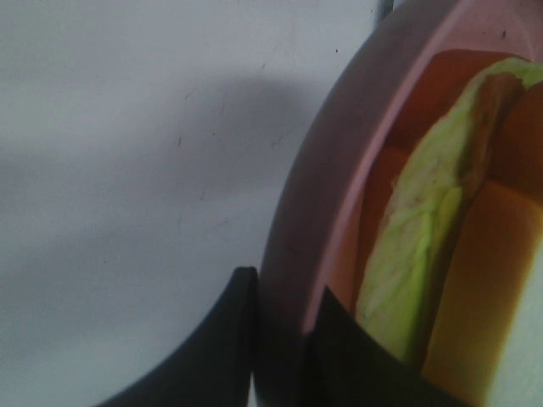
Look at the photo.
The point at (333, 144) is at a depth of 8.2cm.
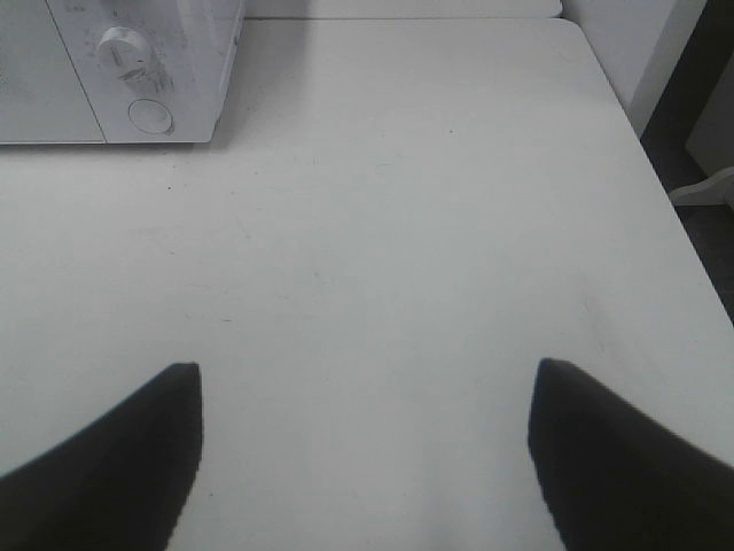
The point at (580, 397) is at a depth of 9.9cm.
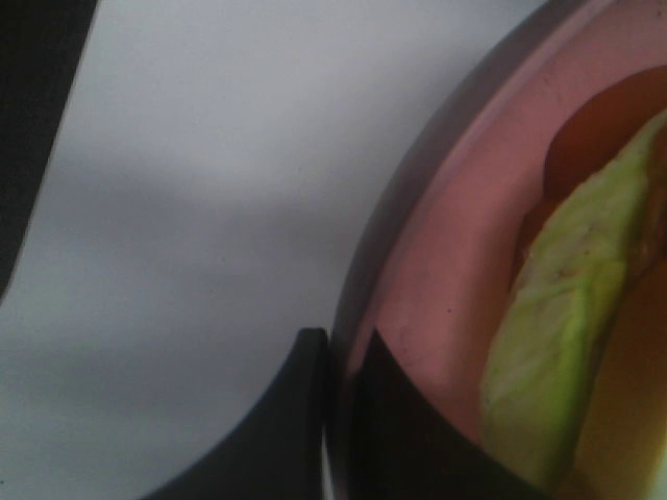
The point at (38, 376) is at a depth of 20.3cm.
